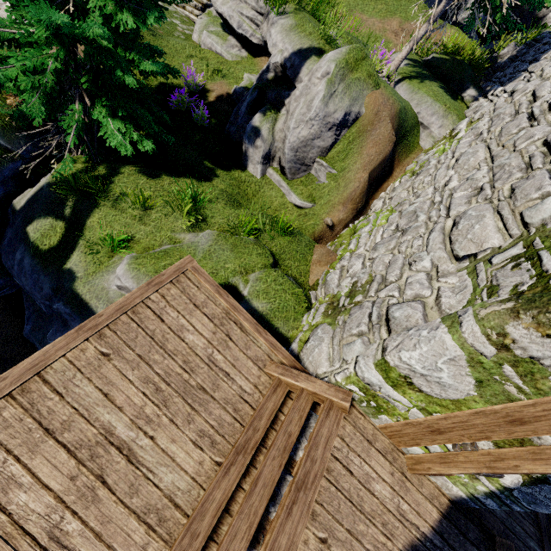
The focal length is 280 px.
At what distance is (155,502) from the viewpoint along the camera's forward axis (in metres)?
2.45

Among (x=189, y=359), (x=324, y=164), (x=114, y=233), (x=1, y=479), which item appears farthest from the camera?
(x=324, y=164)

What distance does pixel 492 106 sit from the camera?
6.99 meters

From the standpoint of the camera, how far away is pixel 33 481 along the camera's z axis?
2139 mm

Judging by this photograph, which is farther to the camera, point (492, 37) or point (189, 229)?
point (492, 37)

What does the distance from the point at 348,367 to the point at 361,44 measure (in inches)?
452

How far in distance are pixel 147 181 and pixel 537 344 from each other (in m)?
7.00

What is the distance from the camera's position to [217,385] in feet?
10.7

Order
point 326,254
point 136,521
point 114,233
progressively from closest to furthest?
point 136,521 → point 114,233 → point 326,254

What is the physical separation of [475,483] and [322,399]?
77.6 inches

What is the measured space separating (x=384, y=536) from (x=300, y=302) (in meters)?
3.39

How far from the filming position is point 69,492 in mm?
2209

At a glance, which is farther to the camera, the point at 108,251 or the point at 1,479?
the point at 108,251

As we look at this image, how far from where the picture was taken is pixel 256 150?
7.05m

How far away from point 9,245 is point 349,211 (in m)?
7.90

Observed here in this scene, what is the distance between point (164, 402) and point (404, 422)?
2716 millimetres

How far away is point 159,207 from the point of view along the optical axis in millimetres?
6004

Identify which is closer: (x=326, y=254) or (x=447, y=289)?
(x=447, y=289)

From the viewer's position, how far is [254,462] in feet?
9.97

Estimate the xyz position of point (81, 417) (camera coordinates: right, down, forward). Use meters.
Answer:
(-1.75, 1.28, 2.48)

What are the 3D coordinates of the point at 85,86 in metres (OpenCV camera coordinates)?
(-3.68, -3.67, 5.35)

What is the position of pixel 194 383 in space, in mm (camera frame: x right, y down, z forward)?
(-923, 1226, 3127)

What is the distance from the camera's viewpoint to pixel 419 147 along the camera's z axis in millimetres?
8242
